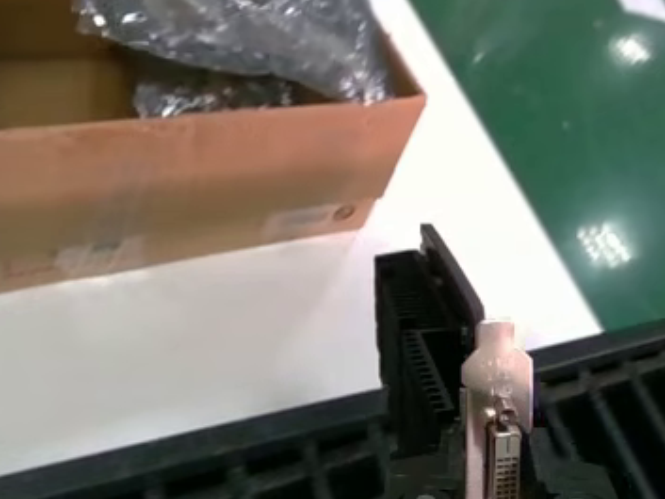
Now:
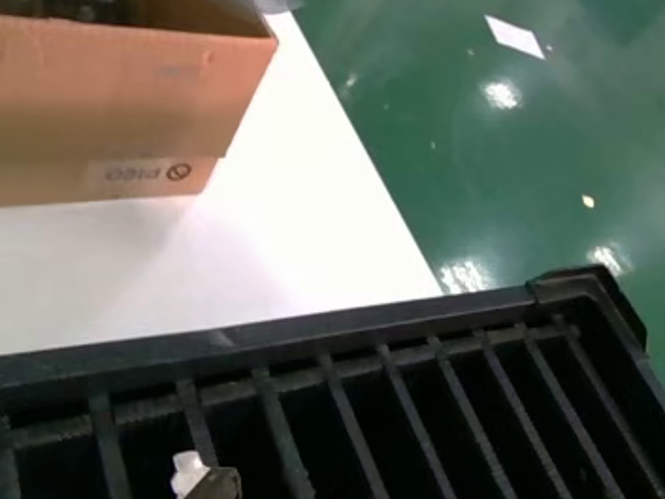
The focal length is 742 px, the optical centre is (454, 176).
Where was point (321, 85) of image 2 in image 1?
[461, 106]
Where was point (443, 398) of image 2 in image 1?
[596, 428]
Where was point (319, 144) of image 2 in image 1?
[463, 166]
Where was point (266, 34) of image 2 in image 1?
[415, 92]
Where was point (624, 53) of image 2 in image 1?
out of view
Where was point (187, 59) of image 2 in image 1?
[349, 124]
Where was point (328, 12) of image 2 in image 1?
out of view
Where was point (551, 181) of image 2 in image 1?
out of view
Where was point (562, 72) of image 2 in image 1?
out of view
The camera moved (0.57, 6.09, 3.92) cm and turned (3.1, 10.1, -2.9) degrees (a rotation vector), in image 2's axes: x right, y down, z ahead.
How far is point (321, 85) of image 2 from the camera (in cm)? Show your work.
Match in image 1: (461, 106)
Lens distortion: small
Without the rotation = (461, 106) rotated by (-3.1, -10.1, 2.9) degrees = (332, 143)
Shift in y = 143 - 85 = 58 px
Pixels from centre = 143 - 176 = -33 px
Depth = (focal length × move down - pixels from centre × move ahead) / shift = (742 × 6.09 - (-33) × 3.92) / 58 = (4518.78 - (-129.36)) / 58 = 4648.14 / 58 = 80.1 cm
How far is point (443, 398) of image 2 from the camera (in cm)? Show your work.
Match in image 1: (596, 428)
Lens distortion: small
Without the rotation = (596, 428) rotated by (-3.1, -10.1, 2.9) degrees = (451, 473)
Shift in y = 473 - 398 = 75 px
Pixels from centre = 473 - 176 = 297 px
Depth = (focal length × move down - pixels from centre × move ahead) / shift = (742 × 6.09 - 297 × 3.92) / 75 = (4518.78 - 1164.24) / 75 = 3354.54 / 75 = 44.7 cm
